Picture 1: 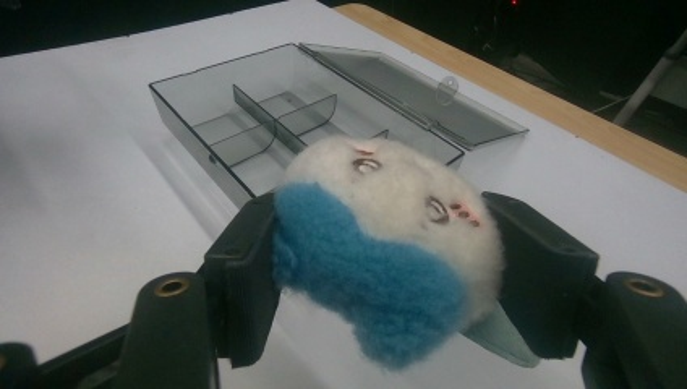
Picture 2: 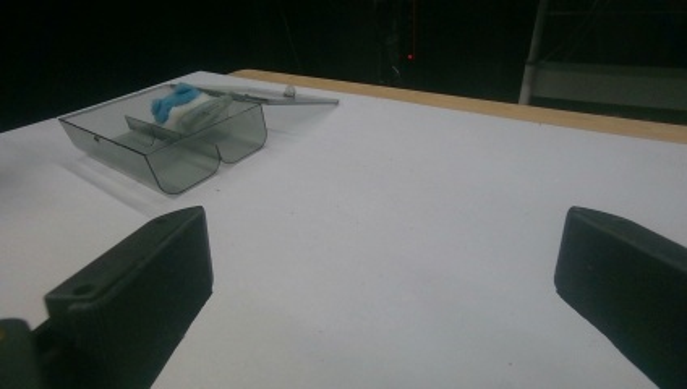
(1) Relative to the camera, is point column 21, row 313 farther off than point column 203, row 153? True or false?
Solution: False
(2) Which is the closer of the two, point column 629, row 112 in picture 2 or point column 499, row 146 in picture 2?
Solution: Point column 499, row 146 in picture 2
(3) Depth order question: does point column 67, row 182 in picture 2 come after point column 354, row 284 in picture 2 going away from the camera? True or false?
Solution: True
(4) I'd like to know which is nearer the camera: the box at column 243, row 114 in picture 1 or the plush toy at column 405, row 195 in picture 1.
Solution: The plush toy
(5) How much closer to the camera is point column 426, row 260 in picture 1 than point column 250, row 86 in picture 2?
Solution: 51.1 centimeters
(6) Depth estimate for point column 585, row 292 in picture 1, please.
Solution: 6.4 centimeters
